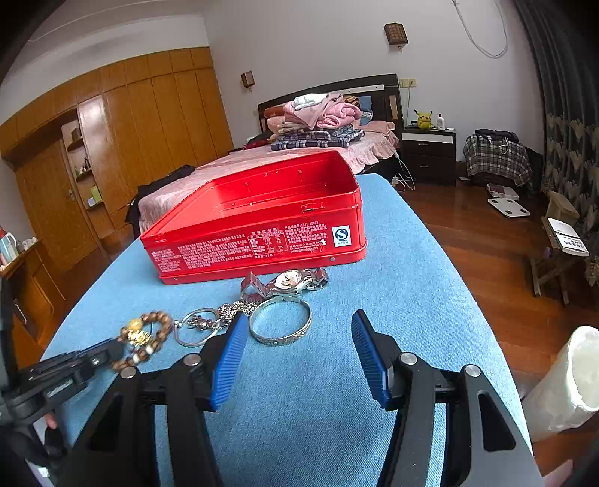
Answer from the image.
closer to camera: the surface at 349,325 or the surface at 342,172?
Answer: The surface at 349,325
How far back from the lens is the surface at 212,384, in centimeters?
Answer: 6.3 cm
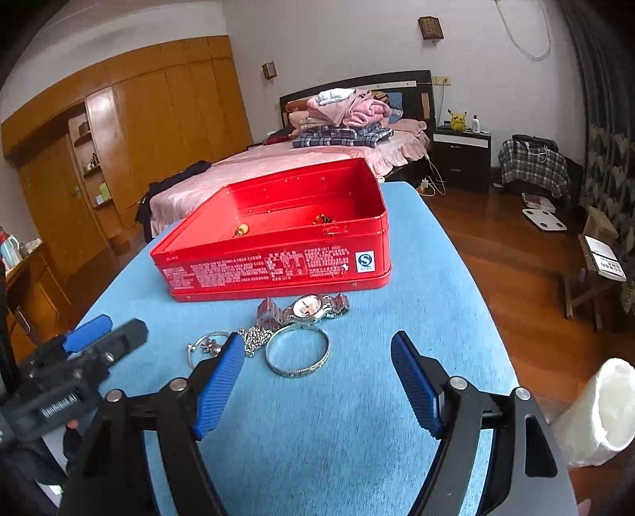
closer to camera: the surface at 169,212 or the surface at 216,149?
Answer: The surface at 169,212
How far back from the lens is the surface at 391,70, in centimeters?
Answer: 168.0 cm
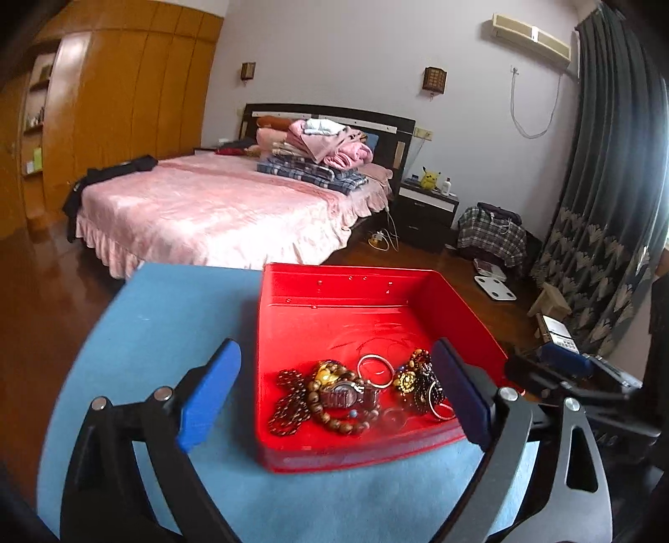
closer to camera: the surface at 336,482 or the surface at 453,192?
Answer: The surface at 336,482
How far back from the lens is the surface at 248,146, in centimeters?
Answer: 218.7 cm
